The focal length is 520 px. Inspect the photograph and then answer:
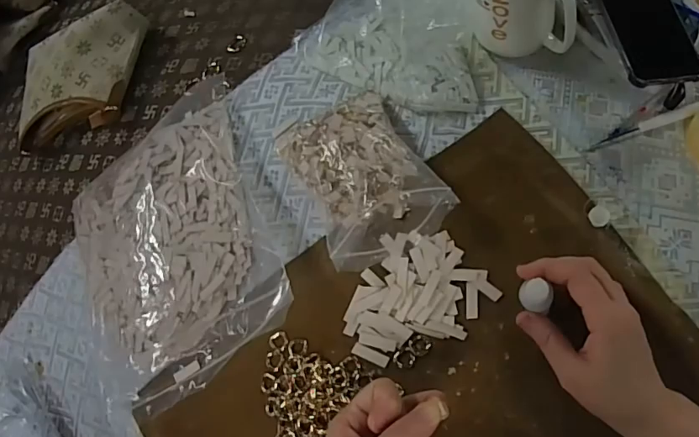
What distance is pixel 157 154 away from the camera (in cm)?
53.9

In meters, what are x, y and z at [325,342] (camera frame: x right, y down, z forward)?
(-0.022, 0.099, 0.414)

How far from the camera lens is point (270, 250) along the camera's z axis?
0.471m

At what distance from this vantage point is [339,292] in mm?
429

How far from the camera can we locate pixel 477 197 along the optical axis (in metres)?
0.432

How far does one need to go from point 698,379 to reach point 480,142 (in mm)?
277

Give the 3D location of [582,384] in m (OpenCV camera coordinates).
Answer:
(0.152, 0.110, 0.305)

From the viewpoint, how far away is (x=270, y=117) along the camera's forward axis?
0.536 metres

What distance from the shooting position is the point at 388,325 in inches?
15.87

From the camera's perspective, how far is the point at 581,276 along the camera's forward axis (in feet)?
1.036

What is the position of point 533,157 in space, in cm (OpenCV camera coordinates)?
(15.7, -5.5, 42.7)

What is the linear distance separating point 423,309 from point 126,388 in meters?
0.311

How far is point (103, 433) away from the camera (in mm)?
463

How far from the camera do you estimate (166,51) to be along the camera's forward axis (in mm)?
648

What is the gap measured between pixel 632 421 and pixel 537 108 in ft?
0.958
